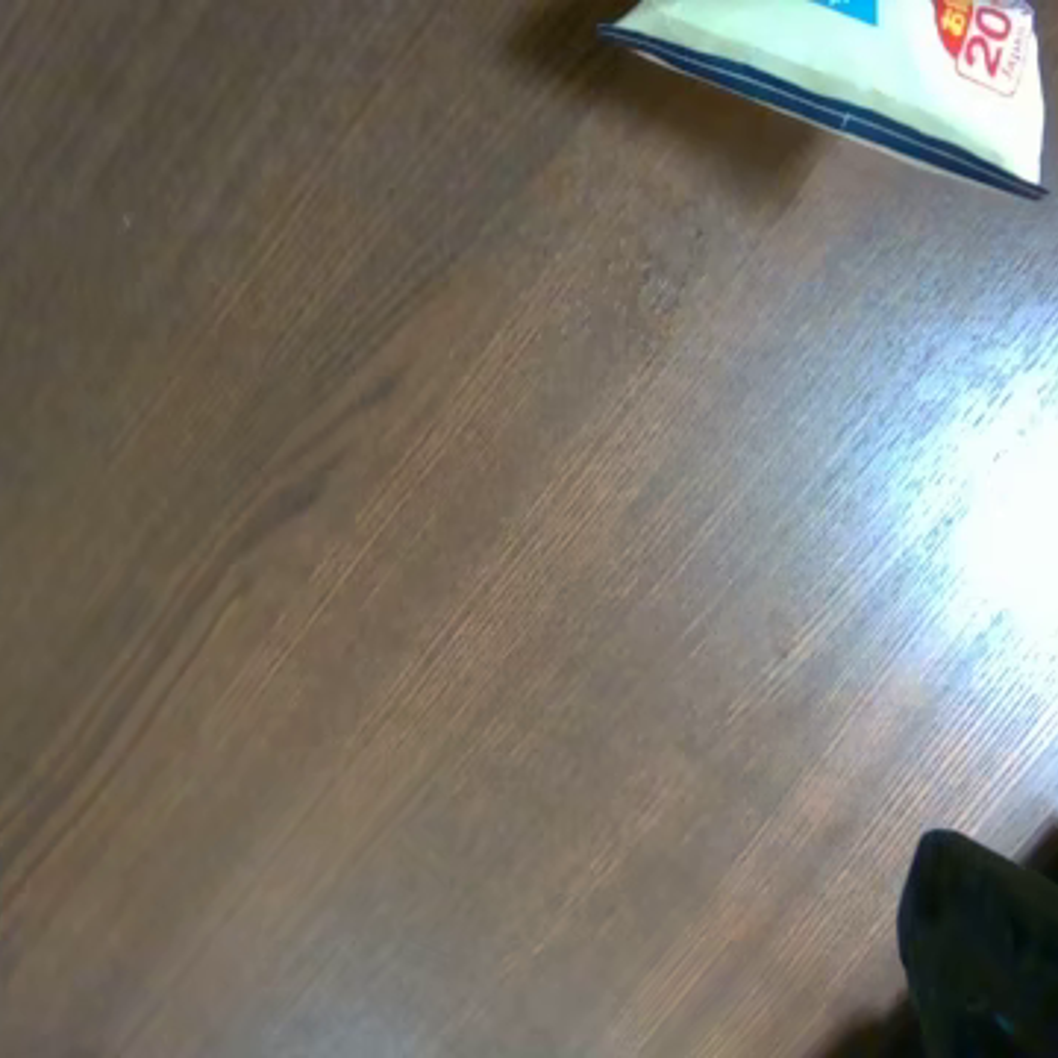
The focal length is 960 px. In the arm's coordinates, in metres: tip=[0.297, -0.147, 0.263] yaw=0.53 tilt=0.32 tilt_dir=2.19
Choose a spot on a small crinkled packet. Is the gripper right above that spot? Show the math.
Small crinkled packet: pixel (903, 72)
Spot straight below the gripper: (464, 540)
Gap right in the image ≈ 0.126 m
Gap up in the image ≈ 0.146 m
Image right, in the arm's axes = (cos(yaw), sin(yaw)) = (cos(0.53), sin(0.53)) = (0.863, 0.506)
Image up, in the arm's axes = (-sin(yaw), cos(yaw)) = (-0.506, 0.863)
Move = gap right × image right + gap up × image up = 0.126 × (0.863, 0.506) + 0.146 × (-0.506, 0.863) = (0.035, 0.190) m
Target = tip + move = (0.297, -0.147) + (0.035, 0.190) = (0.332, 0.043) m
Distance to move = √(0.035² + 0.190²) = 0.193 m
Lined up (within 0.02 m)? 0.193 ≥ 0.02, so no
